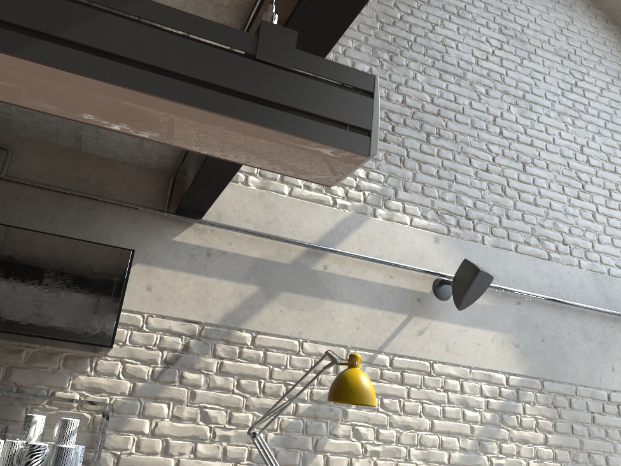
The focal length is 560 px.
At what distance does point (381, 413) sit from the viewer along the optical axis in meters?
3.13

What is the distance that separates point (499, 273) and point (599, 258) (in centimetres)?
93

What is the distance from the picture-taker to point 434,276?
137 inches

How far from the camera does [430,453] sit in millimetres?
3180

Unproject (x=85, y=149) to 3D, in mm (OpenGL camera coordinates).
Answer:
(-1147, 423, -2840)

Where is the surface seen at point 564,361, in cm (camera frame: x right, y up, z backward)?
(163, -83, -370)

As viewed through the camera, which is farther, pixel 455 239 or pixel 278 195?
pixel 455 239

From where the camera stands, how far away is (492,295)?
3.62m

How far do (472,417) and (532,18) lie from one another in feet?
10.4

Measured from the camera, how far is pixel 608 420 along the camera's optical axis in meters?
3.71

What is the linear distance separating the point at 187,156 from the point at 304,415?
57.1 inches

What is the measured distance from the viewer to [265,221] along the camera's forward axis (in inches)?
124

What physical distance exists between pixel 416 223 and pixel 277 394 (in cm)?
135

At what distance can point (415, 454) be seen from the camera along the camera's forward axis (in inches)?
124

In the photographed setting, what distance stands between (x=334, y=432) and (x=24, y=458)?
4.79 ft

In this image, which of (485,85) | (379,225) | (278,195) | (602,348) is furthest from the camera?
(485,85)

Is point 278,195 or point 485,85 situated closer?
point 278,195

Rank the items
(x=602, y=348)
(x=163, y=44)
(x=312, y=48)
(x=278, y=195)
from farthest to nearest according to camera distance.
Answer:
(x=602, y=348) → (x=278, y=195) → (x=312, y=48) → (x=163, y=44)

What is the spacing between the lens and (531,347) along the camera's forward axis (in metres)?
3.63

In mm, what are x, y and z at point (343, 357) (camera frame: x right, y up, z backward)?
(178, -675, -3124)

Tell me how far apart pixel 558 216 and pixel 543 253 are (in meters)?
0.34

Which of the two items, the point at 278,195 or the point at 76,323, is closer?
the point at 76,323

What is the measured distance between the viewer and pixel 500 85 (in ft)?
13.6
